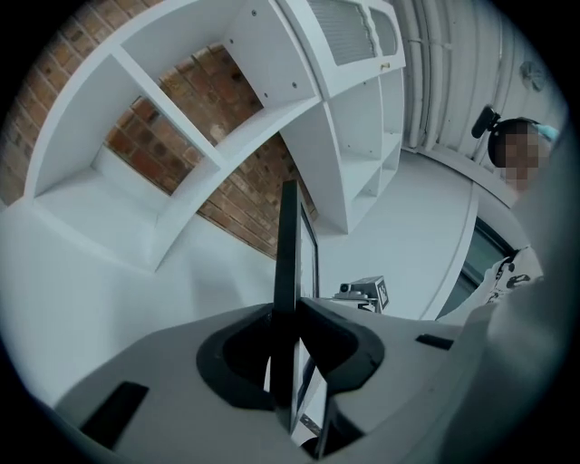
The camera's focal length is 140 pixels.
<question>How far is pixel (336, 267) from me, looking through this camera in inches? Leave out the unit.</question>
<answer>29.9</answer>
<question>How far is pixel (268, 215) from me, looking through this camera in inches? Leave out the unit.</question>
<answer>29.9</answer>
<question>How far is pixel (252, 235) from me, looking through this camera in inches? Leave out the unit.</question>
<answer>30.0</answer>
